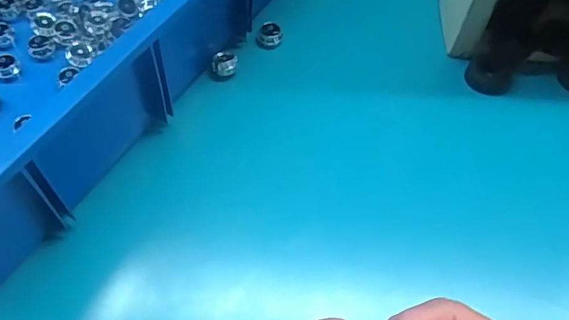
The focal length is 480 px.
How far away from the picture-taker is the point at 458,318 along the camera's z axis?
0.250 meters

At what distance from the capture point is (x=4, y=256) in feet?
1.072

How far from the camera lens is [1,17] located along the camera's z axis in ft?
1.594

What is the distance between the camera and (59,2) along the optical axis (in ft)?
1.613

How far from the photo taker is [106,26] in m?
0.464

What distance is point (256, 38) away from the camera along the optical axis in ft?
1.664

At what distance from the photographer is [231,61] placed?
1.533ft

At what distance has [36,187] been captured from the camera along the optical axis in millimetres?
303
